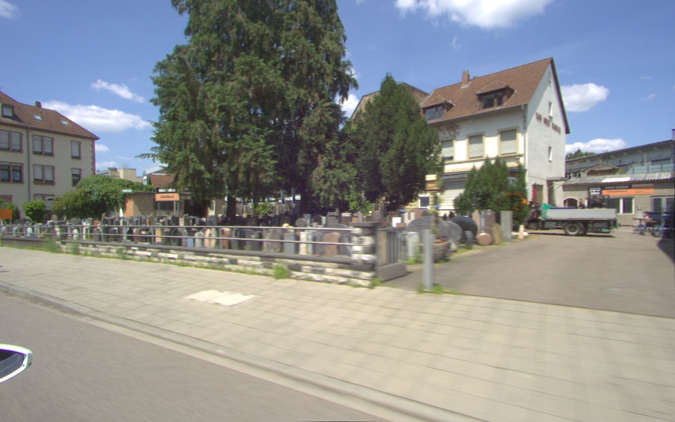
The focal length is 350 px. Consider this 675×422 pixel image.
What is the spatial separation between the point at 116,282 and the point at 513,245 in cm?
1213

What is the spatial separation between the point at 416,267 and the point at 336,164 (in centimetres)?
1063

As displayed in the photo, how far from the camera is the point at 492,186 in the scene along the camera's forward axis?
15938 millimetres

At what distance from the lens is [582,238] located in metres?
15.3

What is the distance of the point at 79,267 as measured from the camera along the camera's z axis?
9.27 m

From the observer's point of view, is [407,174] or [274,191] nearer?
[274,191]

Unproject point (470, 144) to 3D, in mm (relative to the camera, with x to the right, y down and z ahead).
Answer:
(9943, -5284, 25954)

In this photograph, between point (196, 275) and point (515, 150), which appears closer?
point (196, 275)

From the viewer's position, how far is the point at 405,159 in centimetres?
1688

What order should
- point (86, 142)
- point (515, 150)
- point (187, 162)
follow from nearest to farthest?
point (187, 162) < point (515, 150) < point (86, 142)

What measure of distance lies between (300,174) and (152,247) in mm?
8735

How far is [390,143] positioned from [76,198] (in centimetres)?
2977

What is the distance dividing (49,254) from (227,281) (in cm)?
921

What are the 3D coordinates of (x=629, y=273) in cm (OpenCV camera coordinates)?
(579, 107, 685)

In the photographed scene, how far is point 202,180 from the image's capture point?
41.7 ft

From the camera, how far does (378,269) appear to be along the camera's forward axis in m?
6.51

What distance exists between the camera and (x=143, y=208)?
3257cm

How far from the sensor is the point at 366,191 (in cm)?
1891

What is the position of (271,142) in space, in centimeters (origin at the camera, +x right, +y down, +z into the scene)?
(-288, -315, 1505)

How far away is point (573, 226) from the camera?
54.4ft

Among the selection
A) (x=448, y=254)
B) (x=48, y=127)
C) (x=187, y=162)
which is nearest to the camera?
(x=448, y=254)

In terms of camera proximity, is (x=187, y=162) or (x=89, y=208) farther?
(x=89, y=208)

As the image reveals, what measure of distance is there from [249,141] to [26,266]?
24.8 ft
